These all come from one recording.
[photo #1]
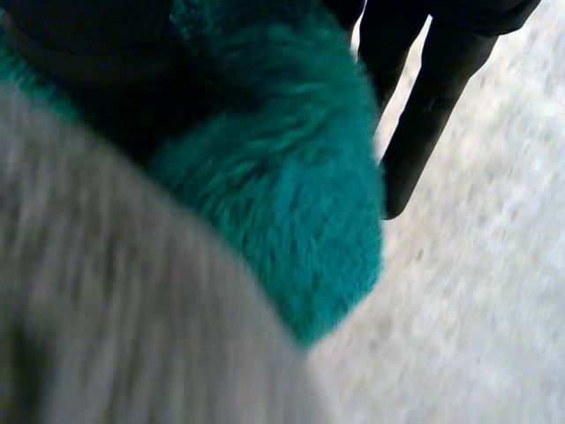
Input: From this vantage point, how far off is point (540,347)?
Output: That's 48 centimeters.
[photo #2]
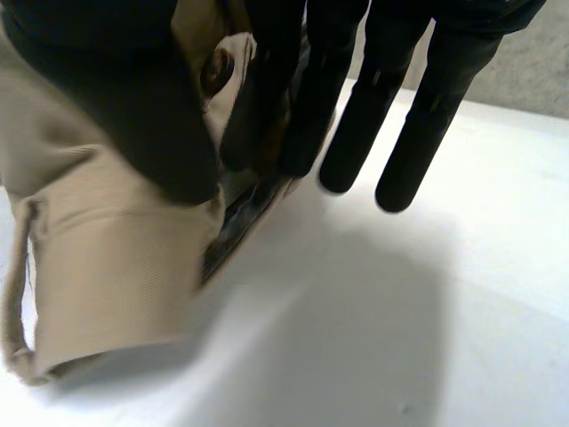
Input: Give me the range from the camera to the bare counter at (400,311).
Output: I'd say 16 centimeters.
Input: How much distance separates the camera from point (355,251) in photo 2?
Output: 19 centimeters.
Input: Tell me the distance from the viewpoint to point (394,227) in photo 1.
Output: 49 centimeters.
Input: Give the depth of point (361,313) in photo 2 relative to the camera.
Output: Its depth is about 16 centimeters.
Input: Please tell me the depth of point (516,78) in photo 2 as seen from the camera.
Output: 55 centimeters, roughly.
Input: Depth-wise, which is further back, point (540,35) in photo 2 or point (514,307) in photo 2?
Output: Farther: point (540,35) in photo 2
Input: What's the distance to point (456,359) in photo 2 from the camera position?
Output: About 13 centimeters.
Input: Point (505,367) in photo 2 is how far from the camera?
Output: 12 centimeters, roughly.
